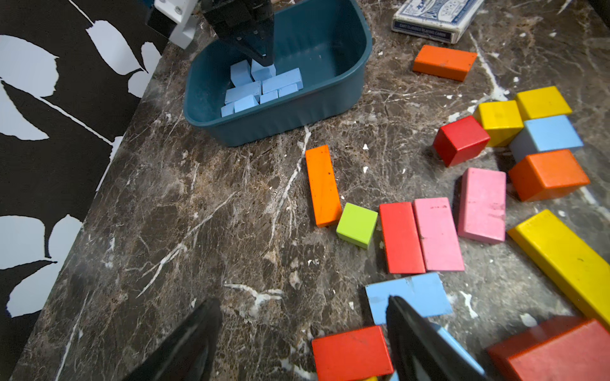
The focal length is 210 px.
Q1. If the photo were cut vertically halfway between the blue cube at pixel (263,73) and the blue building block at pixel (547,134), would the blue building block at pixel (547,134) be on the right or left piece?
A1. Right.

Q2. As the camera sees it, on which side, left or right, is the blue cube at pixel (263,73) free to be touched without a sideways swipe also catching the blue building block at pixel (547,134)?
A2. Left.

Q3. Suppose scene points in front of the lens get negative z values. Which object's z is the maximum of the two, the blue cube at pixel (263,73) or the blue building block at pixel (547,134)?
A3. The blue building block.

